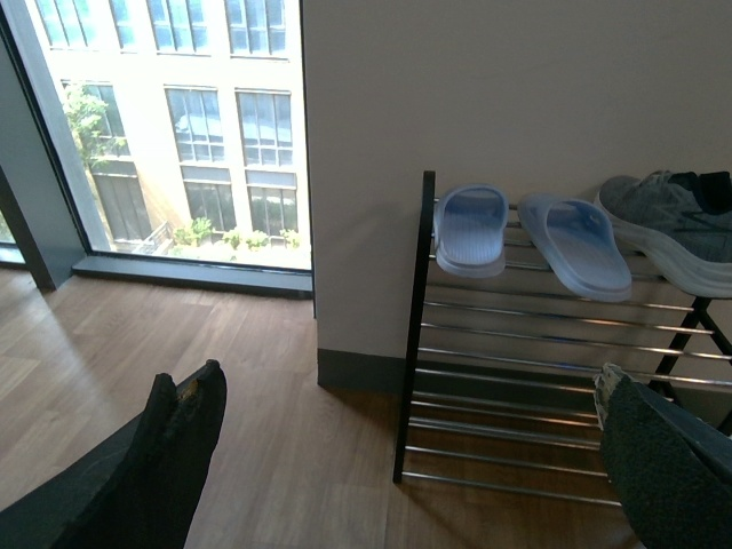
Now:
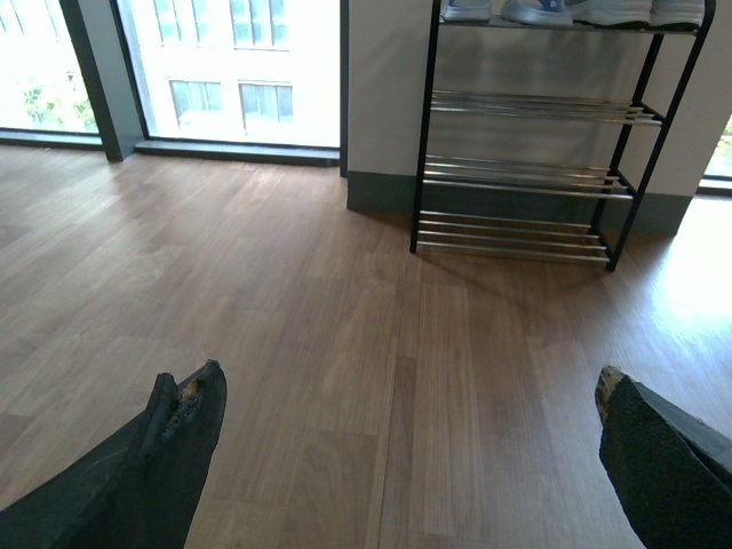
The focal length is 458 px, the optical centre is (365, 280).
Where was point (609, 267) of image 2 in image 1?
hidden
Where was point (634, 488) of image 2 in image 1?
on the gripper
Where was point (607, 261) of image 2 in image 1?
hidden
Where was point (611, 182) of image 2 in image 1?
hidden
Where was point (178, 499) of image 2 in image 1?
on the gripper
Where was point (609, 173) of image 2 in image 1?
hidden
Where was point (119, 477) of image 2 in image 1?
on the gripper
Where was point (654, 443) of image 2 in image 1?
on the gripper
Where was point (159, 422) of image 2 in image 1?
on the gripper
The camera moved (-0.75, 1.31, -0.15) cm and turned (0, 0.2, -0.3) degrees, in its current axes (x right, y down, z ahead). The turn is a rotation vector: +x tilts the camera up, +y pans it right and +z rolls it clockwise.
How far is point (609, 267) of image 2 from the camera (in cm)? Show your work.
Same point in image 1: hidden, so can't triangulate
Depth by eye ≈ 107.7 cm
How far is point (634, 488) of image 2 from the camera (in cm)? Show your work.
Same point in image 1: it moves with the camera, so can't triangulate
Depth by eye ≈ 8.5 cm
